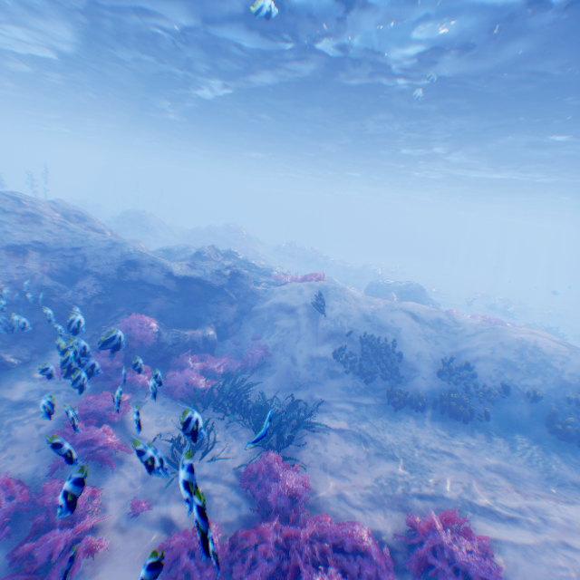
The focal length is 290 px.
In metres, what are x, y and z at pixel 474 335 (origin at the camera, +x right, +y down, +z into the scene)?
(7.64, 1.90, 12.02)

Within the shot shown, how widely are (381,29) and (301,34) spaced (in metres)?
2.85

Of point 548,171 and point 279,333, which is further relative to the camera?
point 548,171

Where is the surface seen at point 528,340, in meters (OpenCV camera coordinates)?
(9.04, 1.91, 10.98)

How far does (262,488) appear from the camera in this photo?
656 cm

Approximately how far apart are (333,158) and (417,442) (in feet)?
92.6

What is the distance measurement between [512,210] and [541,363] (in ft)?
171

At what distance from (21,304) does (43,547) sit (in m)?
7.19

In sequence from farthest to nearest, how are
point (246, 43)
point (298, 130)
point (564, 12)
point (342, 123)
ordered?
1. point (298, 130)
2. point (342, 123)
3. point (246, 43)
4. point (564, 12)

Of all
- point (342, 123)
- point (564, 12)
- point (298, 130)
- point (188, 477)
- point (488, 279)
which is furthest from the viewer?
point (488, 279)

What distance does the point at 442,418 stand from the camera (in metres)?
9.62

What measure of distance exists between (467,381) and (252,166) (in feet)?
138

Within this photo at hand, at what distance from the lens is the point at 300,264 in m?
34.8

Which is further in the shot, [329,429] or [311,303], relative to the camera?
[311,303]

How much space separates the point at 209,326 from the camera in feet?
39.5

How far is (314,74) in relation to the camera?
13.4 m

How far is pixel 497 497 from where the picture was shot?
21.0ft

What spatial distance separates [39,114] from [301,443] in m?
41.7

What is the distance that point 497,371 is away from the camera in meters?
10.5

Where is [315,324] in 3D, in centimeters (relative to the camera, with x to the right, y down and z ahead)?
(114, 154, 1284)

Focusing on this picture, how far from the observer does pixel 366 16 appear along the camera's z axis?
9188 mm

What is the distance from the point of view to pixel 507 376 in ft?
33.7

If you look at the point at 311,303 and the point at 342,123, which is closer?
the point at 311,303
